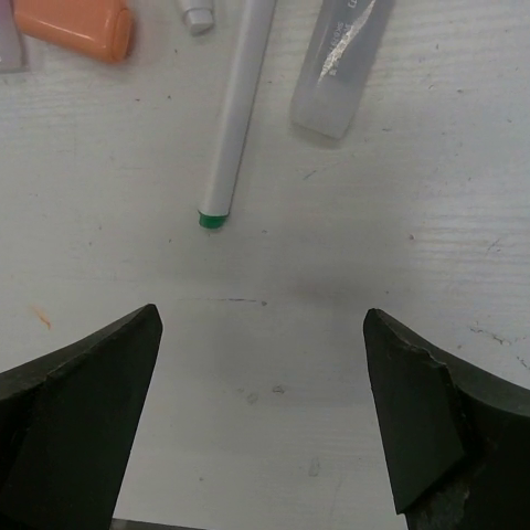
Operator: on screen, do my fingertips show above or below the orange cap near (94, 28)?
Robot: Below
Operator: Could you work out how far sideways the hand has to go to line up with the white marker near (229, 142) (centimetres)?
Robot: 1.5 centimetres left
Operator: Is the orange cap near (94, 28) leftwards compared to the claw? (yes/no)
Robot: Yes
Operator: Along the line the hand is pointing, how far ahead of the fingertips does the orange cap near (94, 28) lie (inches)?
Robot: 3.4 inches
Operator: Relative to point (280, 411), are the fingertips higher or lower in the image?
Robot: Higher
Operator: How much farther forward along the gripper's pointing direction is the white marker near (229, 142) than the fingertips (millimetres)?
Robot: 71 millimetres
